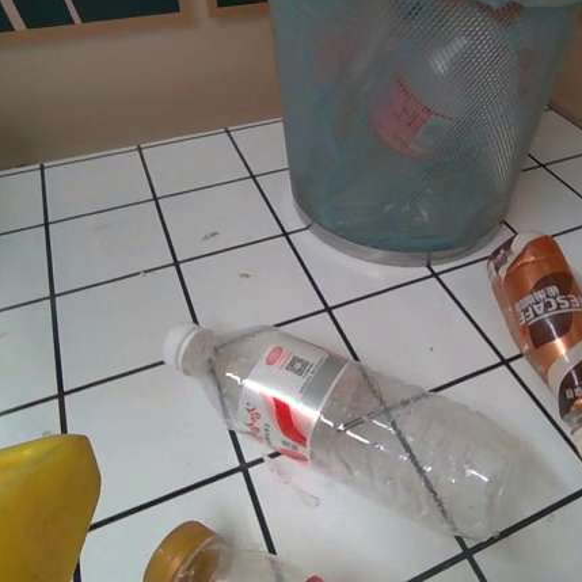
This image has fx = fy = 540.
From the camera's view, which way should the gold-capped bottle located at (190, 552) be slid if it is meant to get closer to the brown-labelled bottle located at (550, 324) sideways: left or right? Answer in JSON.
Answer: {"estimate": "right"}
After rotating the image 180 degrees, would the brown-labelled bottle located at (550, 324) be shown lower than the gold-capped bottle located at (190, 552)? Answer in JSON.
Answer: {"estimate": "yes"}
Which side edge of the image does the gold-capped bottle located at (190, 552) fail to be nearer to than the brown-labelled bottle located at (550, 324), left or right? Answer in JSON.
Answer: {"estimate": "right"}
